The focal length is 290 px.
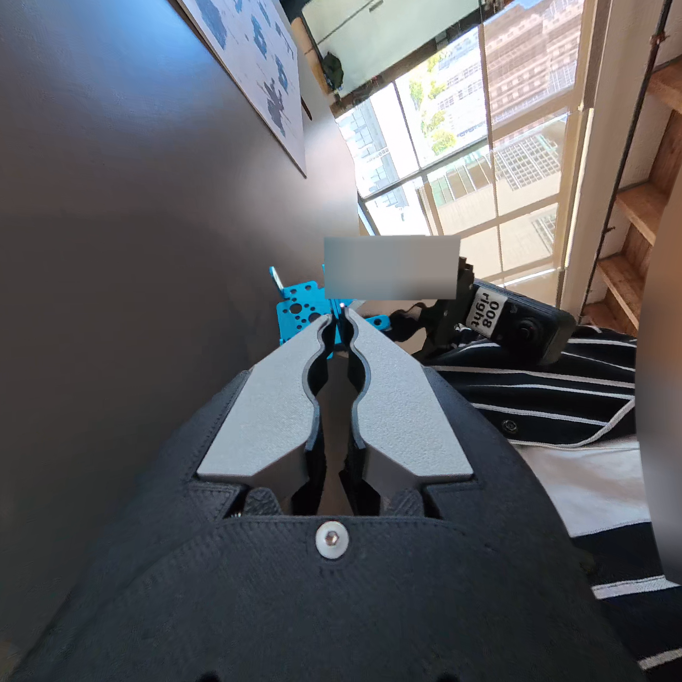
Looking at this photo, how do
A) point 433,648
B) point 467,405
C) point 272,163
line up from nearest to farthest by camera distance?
point 433,648
point 467,405
point 272,163

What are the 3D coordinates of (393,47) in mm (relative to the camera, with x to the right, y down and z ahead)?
(396, -2229, 2175)

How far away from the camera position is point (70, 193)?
0.356 feet

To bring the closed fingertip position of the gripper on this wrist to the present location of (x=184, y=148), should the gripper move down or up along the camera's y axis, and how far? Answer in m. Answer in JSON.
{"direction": "up", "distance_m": 0.100}

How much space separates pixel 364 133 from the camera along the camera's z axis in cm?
326.9

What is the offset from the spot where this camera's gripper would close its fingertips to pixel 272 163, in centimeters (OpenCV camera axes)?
(-6.3, -15.2, 11.6)

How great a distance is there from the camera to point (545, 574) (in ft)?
0.16

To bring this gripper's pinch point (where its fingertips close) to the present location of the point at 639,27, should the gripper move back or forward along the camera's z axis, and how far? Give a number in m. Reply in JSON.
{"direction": "forward", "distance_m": 2.124}

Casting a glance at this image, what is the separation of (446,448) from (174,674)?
0.06 metres

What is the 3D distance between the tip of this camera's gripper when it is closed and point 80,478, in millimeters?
118

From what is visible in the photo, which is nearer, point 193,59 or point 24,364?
point 24,364

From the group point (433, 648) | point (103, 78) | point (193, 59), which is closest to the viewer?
point (433, 648)

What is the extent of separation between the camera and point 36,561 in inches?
3.04

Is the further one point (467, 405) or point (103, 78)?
point (103, 78)

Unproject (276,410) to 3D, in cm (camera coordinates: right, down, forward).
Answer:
(-1.8, 2.0, 8.1)

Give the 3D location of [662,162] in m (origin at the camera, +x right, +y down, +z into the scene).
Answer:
(3.424, -1.896, 3.046)

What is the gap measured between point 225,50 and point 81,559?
0.35 m

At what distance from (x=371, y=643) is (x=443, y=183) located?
4.37 m

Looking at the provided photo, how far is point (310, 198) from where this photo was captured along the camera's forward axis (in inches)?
13.06

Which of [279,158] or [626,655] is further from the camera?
[279,158]

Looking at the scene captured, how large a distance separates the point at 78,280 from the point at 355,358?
104 millimetres

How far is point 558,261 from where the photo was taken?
4.53 meters

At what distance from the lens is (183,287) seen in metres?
0.14

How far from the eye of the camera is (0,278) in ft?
0.28

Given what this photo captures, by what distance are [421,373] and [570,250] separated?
533.4 centimetres

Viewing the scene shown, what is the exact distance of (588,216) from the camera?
3642 mm

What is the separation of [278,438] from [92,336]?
0.08 m
